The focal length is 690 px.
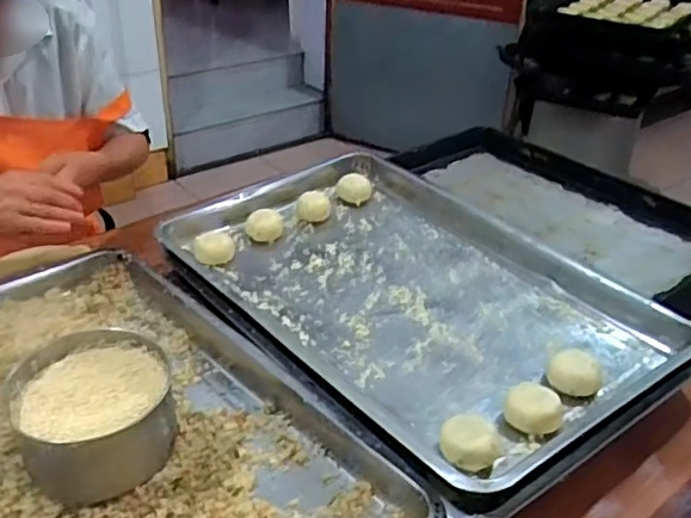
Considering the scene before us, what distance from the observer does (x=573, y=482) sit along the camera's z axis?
66.1 cm

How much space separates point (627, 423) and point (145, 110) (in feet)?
7.206

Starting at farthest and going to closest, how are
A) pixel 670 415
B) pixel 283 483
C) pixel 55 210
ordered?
pixel 55 210
pixel 670 415
pixel 283 483

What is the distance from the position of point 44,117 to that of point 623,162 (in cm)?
214.6

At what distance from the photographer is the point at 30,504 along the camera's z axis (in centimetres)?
59.3

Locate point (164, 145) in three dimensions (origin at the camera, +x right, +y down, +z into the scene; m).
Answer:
(-0.700, -0.439, 2.635)

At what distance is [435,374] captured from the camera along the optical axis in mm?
763

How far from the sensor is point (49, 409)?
0.599m

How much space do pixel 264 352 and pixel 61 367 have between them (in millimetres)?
212

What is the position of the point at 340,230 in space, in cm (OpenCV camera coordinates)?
(-0.7, -4.1, 102.0)

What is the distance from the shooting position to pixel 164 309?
2.877 feet

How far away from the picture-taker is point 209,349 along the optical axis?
0.809 meters

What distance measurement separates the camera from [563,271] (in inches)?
35.73

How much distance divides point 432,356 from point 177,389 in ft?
0.953

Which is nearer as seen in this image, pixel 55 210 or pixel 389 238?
pixel 55 210

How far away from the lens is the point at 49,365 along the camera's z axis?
63.3 cm

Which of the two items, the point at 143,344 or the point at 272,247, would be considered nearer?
the point at 143,344

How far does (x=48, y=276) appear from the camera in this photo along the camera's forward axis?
873 millimetres

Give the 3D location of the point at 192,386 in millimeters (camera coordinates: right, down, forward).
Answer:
(-172, 143, 769)

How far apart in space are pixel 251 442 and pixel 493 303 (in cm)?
36.9

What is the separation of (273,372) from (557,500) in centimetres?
30.4

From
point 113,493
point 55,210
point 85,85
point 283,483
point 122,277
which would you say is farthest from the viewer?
point 85,85

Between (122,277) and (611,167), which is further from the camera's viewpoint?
(611,167)
